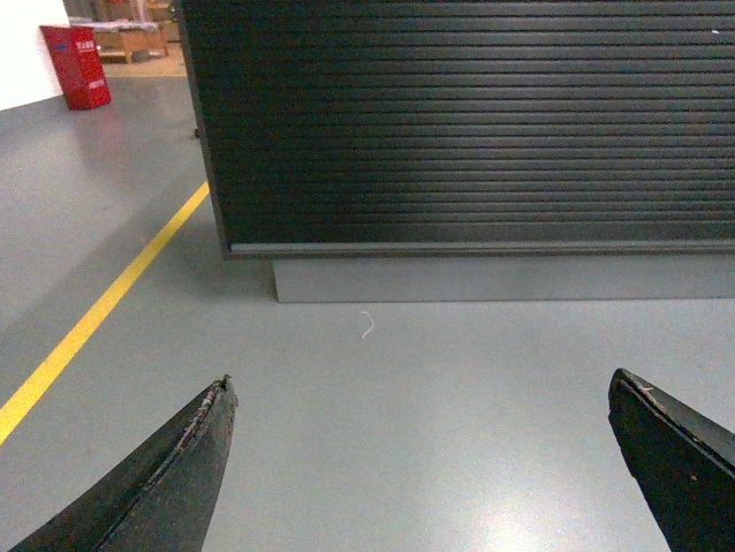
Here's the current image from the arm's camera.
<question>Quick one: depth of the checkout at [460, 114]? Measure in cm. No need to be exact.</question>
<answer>88 cm.</answer>
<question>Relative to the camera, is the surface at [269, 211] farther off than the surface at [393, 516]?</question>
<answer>Yep.</answer>
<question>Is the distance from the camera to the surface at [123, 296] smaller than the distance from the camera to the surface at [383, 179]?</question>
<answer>Nope.</answer>
